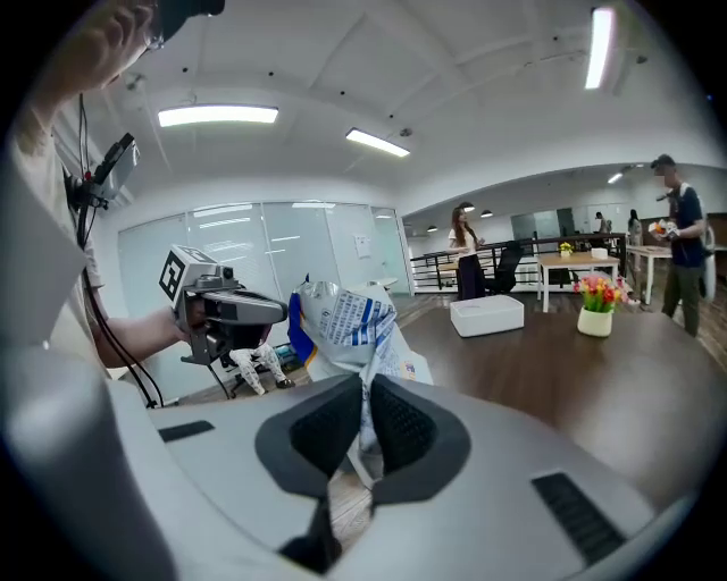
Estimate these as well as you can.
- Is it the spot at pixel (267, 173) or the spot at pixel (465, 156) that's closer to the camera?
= spot at pixel (267, 173)
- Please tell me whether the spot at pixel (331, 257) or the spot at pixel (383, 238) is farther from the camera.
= spot at pixel (383, 238)
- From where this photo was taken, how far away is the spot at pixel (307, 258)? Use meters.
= 2.88
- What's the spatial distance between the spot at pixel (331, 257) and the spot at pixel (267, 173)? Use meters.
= 1.91
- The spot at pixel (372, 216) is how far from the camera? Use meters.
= 3.89
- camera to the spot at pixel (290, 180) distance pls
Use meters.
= 2.64
